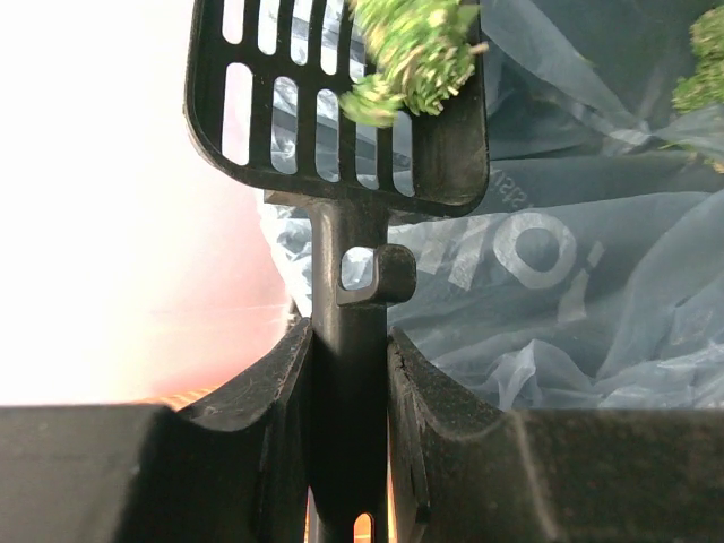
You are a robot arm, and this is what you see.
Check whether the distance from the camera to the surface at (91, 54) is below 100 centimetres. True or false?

true

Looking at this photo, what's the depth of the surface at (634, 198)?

roughly 22.5 centimetres

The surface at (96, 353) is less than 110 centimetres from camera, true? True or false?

true

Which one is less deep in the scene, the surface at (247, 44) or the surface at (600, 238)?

the surface at (247, 44)

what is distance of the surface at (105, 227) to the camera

roughly 53.9 centimetres

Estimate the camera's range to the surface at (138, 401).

roughly 69.1 centimetres

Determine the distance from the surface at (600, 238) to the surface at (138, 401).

roughly 69.6 centimetres

